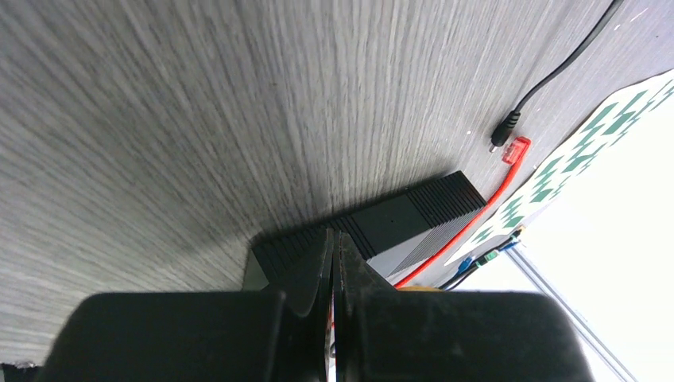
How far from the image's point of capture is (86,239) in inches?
3.69

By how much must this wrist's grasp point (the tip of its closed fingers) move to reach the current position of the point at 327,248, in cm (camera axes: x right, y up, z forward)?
(0.0, 0.0, -3.6)

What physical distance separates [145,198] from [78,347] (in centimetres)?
7.1

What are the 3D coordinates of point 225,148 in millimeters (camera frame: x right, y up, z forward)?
(-31, 12, 97)

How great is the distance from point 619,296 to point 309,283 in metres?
0.98

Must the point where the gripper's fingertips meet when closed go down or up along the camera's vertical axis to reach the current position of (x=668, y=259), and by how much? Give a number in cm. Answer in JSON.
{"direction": "down", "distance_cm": 10.9}

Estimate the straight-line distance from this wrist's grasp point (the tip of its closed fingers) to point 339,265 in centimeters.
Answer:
5.2

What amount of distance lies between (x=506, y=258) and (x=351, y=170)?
105.4cm

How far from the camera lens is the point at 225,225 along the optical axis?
0.413ft

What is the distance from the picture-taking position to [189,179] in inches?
3.86

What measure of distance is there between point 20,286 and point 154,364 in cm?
9.6

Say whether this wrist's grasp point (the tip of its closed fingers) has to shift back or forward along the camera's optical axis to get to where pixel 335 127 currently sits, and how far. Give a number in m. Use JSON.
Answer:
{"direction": "back", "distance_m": 0.032}

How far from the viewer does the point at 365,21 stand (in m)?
0.09

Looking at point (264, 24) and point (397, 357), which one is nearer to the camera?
point (397, 357)

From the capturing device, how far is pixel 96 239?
0.10 m

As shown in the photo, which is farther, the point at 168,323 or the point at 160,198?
the point at 160,198

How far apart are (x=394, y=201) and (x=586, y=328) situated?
1.02 metres

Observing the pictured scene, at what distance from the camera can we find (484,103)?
0.17 meters

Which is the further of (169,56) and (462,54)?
(462,54)

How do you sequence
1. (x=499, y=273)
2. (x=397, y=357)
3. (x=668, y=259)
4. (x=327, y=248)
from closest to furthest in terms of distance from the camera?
(x=397, y=357) → (x=327, y=248) → (x=668, y=259) → (x=499, y=273)

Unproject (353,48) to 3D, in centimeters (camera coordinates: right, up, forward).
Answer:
(0.5, 3.9, 9.5)

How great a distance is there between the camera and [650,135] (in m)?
0.57

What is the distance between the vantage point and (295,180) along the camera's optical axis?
12.8cm

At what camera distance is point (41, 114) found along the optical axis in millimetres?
64

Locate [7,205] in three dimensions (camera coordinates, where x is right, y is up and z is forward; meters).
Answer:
(-0.072, -0.003, 0.074)

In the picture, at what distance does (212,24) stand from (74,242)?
70 millimetres

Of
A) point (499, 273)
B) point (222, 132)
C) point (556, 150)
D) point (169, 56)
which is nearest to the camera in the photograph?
point (169, 56)
